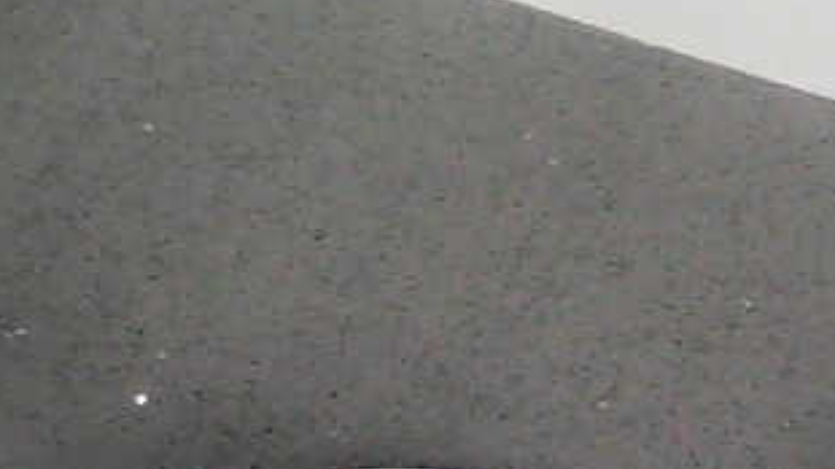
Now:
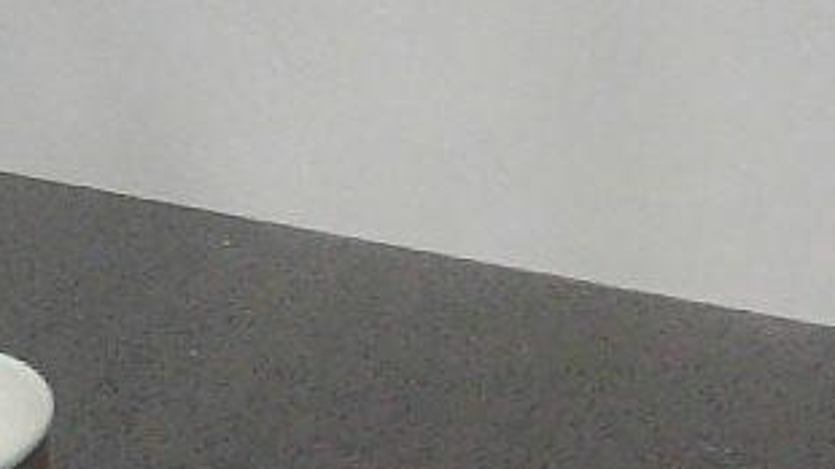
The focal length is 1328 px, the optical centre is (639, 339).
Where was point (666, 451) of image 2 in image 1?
[678, 301]
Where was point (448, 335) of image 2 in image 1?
[441, 111]
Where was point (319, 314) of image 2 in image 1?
[293, 69]
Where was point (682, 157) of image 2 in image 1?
out of view
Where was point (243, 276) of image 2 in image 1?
[206, 4]
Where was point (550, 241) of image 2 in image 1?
out of view
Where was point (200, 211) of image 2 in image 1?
out of view
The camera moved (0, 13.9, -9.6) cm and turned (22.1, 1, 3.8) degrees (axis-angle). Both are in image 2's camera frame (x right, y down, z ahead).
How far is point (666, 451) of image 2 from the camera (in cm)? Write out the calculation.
In image 1: (678, 301)
Lens distortion: small
Corrected for the turn = (678, 301) rotated by (-22.1, -1, -3.8) degrees = (672, 832)
Shift in y = 832 - 451 = 381 px
Pixels from centre = 832 - 339 = 493 px
Depth = (focal length × move down - pixels from centre × move ahead) / shift = (1328 × 13.9 - 493 × (-9.6)) / 381 = (18459.2 - (-4732.8)) / 381 = 23192 / 381 = 60.9 cm
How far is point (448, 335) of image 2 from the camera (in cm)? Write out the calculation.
In image 1: (441, 111)
Lens distortion: small
Corrected for the turn = (441, 111) rotated by (-22.1, -1, -3.8) degrees = (417, 645)
Shift in y = 645 - 335 = 310 px
Pixels from centre = 645 - 339 = 306 px
Depth = (focal length × move down - pixels from centre × move ahead) / shift = (1328 × 13.9 - 306 × (-9.6)) / 310 = (18459.2 - (-2937.6)) / 310 = 21396.8 / 310 = 69.0 cm
